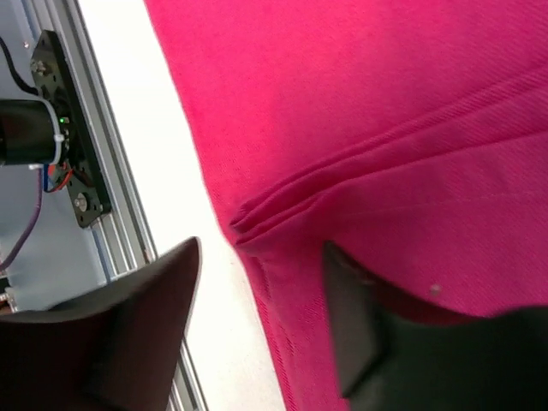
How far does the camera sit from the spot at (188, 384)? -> That's 11.5 inches.
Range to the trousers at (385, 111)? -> Approximately 5.4 inches.
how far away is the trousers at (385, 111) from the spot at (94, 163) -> Roughly 11.5 inches.
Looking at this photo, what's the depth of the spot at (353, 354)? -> Maybe 3.4 inches.
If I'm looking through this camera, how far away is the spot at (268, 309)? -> Around 7.8 inches.
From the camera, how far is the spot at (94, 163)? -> 12.8 inches, roughly.
